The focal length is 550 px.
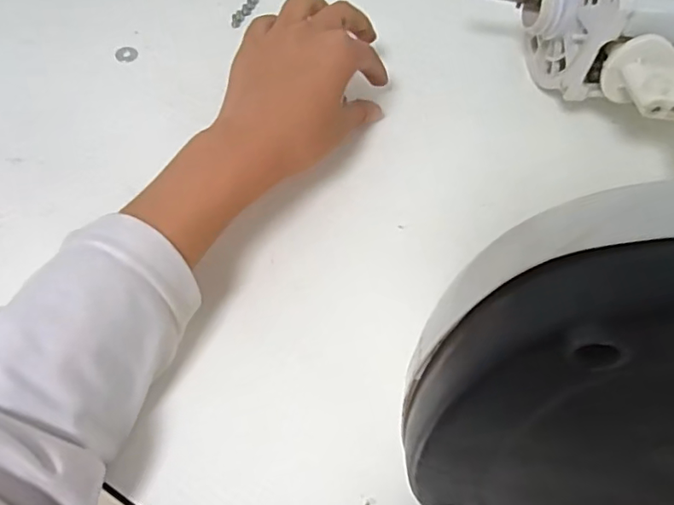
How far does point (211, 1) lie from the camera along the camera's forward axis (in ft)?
1.359

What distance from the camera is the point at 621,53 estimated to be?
0.320 metres

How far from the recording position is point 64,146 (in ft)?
1.125

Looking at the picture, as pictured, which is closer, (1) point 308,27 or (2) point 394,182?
(1) point 308,27

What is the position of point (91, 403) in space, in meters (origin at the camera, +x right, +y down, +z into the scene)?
(-0.099, 0.060, 0.220)

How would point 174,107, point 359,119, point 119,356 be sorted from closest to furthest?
point 119,356
point 359,119
point 174,107

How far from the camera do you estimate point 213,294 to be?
0.296 metres

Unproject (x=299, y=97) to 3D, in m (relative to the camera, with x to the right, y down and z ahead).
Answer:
(-0.020, -0.082, 0.283)

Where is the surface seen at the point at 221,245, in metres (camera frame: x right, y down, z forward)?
(-0.066, -0.004, 0.306)

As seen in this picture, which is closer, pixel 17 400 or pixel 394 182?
pixel 17 400

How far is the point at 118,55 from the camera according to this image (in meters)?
0.378

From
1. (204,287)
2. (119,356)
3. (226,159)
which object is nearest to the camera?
(119,356)

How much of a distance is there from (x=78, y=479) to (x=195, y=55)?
0.957 ft

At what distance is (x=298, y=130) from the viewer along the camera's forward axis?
11.18 inches

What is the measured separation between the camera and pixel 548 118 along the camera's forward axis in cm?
38.9

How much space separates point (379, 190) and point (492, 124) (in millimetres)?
104

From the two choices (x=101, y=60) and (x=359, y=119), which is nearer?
(x=359, y=119)

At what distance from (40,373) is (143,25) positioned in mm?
296

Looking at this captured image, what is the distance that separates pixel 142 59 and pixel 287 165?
18.3 cm

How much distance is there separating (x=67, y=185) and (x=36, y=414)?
173 mm

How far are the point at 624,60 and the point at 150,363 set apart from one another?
0.304 m

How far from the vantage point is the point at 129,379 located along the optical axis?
0.237 m

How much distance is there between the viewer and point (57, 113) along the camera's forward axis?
0.355m
